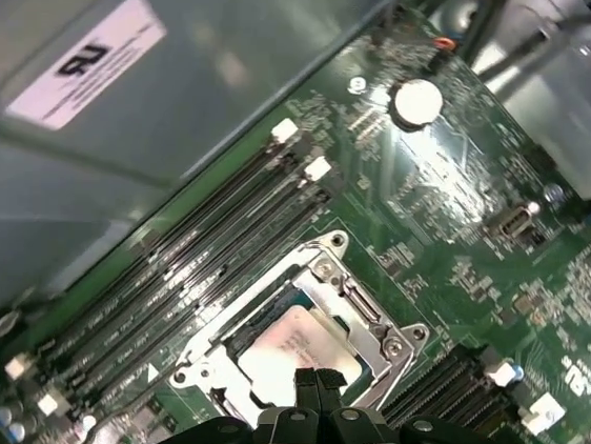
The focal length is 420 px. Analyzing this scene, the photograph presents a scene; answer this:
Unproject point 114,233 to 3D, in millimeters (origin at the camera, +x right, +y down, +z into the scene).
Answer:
(-78, 5, 177)

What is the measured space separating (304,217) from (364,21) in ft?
0.293

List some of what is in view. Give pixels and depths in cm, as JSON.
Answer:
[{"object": "cpu cover", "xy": [363, 334], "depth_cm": 18.1}]

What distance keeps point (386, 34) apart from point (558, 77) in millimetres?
90

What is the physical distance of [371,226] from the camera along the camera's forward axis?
0.188m

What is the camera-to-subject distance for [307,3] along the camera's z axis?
0.124 meters

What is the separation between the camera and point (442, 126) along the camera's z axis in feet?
0.617

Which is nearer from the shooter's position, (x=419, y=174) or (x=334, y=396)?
(x=334, y=396)

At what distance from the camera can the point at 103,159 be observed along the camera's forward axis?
0.365 ft

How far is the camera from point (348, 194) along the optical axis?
187 mm

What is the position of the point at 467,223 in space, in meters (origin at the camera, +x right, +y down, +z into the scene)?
(0.077, 0.001, 0.188)

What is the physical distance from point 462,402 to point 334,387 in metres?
0.077

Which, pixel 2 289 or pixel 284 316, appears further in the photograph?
pixel 284 316

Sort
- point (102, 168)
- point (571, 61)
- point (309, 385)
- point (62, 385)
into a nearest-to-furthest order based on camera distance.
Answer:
point (102, 168) < point (309, 385) < point (62, 385) < point (571, 61)

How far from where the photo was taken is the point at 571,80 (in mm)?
202

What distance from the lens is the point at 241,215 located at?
0.185 meters

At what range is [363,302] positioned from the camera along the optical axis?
7.15 inches

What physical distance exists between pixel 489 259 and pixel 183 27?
0.161 metres
